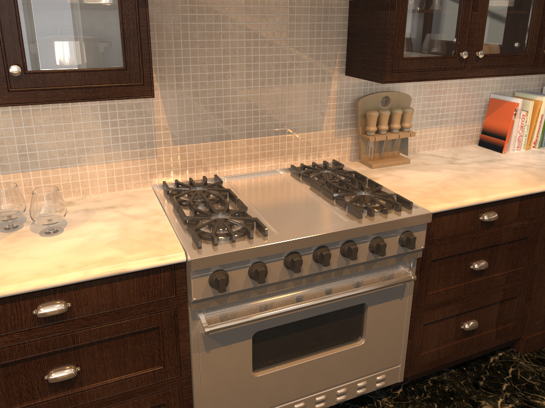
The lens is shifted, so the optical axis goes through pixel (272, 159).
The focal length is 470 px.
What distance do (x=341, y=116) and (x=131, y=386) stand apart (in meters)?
1.44

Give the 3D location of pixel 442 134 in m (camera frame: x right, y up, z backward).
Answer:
(0.92, 0.14, -2.55)

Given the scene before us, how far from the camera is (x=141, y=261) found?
1400 millimetres

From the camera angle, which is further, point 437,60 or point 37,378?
point 437,60

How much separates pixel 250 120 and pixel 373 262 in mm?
805

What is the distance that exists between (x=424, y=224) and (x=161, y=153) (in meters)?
1.09

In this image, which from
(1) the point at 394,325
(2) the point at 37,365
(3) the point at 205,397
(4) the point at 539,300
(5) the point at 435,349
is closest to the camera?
(2) the point at 37,365

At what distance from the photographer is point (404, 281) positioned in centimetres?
179

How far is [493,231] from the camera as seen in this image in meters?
2.01

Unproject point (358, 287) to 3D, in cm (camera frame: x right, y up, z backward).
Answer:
(32, -48, -177)

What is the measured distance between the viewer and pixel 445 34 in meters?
2.01

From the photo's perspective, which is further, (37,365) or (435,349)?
(435,349)

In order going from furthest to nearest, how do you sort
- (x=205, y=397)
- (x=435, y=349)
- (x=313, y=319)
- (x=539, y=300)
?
(x=539, y=300), (x=435, y=349), (x=313, y=319), (x=205, y=397)

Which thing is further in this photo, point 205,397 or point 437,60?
point 437,60

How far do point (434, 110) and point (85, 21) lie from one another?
1770 millimetres

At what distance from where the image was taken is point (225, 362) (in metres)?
1.62

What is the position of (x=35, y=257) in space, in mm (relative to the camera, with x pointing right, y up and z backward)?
(-710, -294, -1411)

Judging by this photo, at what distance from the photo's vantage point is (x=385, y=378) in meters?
1.96

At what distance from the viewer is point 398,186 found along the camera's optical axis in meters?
2.01

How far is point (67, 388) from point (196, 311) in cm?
44

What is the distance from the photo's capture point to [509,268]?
2.14 m

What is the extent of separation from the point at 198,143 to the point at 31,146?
64cm

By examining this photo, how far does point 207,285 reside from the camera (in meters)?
1.46
